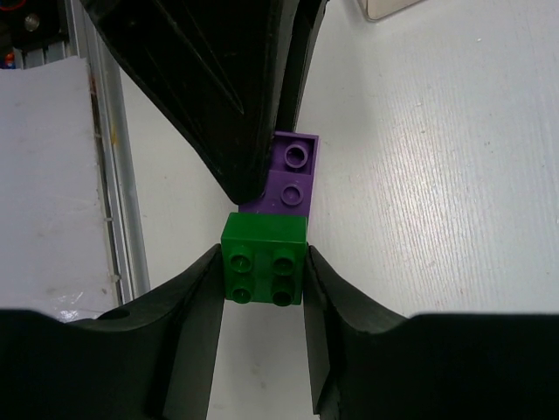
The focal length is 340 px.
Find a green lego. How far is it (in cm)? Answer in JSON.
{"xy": [263, 245], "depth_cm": 12.5}
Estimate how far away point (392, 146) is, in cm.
30.8
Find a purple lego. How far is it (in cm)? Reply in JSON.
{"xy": [288, 192], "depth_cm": 14.0}
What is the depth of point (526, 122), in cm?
28.4
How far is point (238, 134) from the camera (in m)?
0.126
